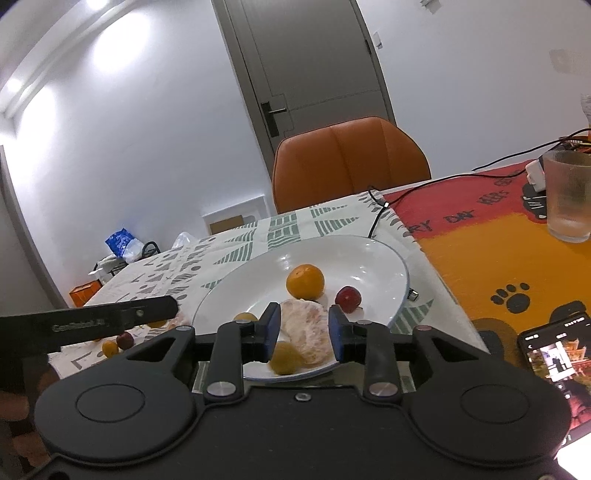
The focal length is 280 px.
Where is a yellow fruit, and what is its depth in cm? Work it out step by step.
Location: (304, 284)
Opposite edges: (286, 279), (324, 284)
Size in the image = sqrt((324 - 286)^2 + (284 - 279)^2) = 38 px
Physical size ≈ 3.8 cm
Depth = focal length * physical size / size in the image = 280 * 3.8 / 38 = 28.0 cm
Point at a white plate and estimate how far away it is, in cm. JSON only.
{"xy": [364, 264], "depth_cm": 28.1}
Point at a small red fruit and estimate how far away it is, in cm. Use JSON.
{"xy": [347, 299], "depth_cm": 24.0}
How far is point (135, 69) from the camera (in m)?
1.40
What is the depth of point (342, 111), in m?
1.59
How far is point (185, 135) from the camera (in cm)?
162.8
